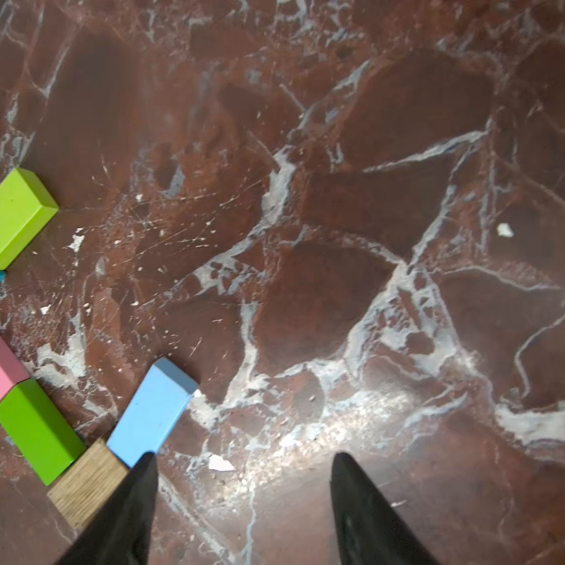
Query: the light blue block seen at (167, 387) how wide
Measure in mm. No need to be exact. Reply in plain English.
Result: My estimate is 30mm.
Query: I'd like the distance from the camera to the light blue block seen at (167, 387). Measure in mm. No need to be exact. Reply in plain English.
Result: Roughly 187mm from the viewpoint.
Query: What is the maximum extent of the light blue block seen at (167, 387)? Measure in mm. No need to be exact. Reply in plain English.
Result: It comes to about 65mm.
Query: What's the camera depth reading for the lime green block seen at (20, 206)? Measure in mm. No need to be exact. Reply in plain English.
Result: About 198mm from the camera.
